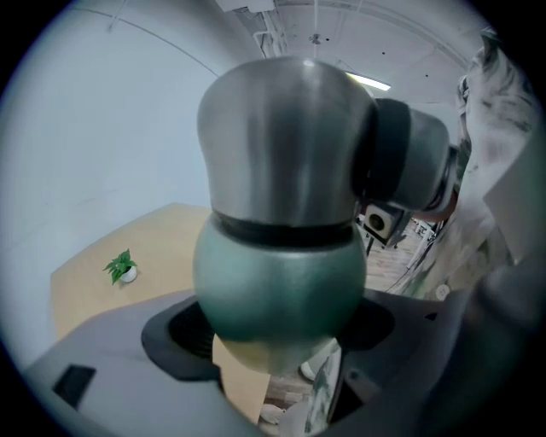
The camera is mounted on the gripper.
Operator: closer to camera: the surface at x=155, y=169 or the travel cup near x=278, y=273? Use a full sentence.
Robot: In the comparison between the surface at x=155, y=169 and the travel cup near x=278, y=273, the closer to the camera is the travel cup near x=278, y=273.
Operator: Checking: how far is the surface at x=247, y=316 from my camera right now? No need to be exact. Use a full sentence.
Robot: The depth of the surface at x=247, y=316 is 0.08 m.
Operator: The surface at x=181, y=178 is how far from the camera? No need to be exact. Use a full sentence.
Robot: Measured from the camera, the surface at x=181, y=178 is 1.09 m away.
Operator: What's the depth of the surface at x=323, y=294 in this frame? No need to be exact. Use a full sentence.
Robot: The distance from the camera to the surface at x=323, y=294 is 0.08 m.
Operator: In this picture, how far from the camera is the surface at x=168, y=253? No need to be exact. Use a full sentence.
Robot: The distance between the lens and the surface at x=168, y=253 is 0.46 m.
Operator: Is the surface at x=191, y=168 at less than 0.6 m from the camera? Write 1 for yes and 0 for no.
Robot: 0
